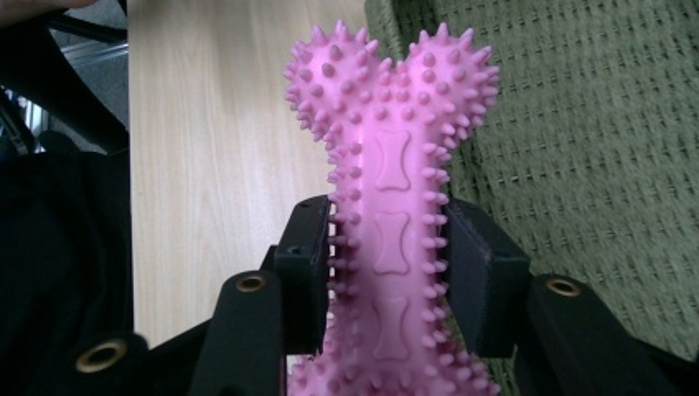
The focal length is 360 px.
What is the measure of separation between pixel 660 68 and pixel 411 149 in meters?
0.30

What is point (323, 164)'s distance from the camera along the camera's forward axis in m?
0.29

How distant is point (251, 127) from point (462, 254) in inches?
10.80

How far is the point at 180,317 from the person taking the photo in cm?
28.0

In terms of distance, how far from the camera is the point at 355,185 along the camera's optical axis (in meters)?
0.07

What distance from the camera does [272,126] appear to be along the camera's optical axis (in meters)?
0.31

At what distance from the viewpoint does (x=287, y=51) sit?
331 millimetres

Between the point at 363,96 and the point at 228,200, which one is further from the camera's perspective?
the point at 228,200

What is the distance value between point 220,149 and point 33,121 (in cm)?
146.2

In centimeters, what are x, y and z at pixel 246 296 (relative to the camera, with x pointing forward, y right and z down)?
(6.1, -1.8, 1.7)

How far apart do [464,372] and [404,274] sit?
0.079 feet

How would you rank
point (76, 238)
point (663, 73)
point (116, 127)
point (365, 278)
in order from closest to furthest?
1. point (365, 278)
2. point (663, 73)
3. point (76, 238)
4. point (116, 127)

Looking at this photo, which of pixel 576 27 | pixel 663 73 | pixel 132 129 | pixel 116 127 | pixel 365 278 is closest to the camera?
pixel 365 278

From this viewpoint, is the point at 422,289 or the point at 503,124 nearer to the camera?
the point at 422,289

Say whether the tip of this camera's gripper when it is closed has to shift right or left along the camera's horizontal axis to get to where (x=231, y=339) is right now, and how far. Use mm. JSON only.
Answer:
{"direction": "left", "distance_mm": 26}

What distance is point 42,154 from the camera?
0.46m

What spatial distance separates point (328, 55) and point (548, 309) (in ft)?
0.21

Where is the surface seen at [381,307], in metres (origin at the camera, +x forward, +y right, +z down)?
(0.072, 0.007, 0.022)

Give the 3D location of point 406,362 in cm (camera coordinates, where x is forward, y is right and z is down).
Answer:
(7.2, 1.2, 3.3)

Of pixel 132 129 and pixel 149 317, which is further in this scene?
pixel 132 129

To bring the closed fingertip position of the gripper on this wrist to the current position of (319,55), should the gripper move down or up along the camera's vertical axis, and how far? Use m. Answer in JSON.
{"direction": "up", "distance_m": 0.038}

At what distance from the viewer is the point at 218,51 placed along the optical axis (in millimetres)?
346

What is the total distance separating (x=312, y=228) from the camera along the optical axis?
0.252ft

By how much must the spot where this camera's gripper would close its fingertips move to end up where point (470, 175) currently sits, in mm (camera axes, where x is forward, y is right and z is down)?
(153, 81, -23)

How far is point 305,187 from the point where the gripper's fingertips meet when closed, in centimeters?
18.6

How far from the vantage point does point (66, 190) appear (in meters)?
0.40

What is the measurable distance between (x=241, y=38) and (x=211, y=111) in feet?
0.26
